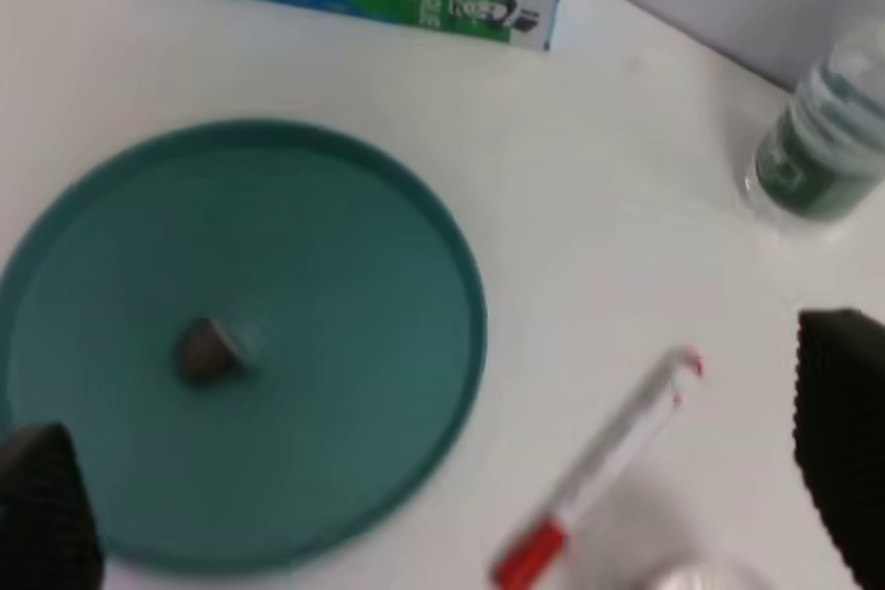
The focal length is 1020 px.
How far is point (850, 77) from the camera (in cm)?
43.6
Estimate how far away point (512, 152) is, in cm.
53.6
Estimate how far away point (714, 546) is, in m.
0.451
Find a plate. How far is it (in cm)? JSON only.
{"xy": [347, 286], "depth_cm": 47.7}
